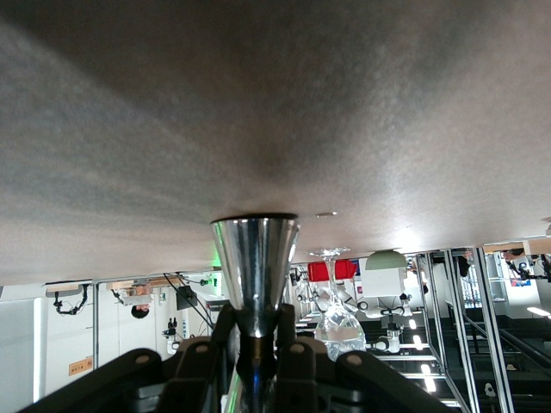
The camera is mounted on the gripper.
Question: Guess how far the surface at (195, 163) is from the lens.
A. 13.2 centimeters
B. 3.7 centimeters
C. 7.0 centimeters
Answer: C. 7.0 centimeters

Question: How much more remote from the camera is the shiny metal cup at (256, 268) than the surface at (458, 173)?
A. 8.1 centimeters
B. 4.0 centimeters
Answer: B. 4.0 centimeters

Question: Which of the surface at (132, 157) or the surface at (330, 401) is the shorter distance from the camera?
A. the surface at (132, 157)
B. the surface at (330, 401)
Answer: A. the surface at (132, 157)

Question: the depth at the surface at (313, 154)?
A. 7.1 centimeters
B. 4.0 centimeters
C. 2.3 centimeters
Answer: A. 7.1 centimeters

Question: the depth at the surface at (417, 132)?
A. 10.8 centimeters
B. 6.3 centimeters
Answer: B. 6.3 centimeters

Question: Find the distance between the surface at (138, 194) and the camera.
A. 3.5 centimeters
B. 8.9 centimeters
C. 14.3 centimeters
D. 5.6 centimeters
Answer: B. 8.9 centimeters

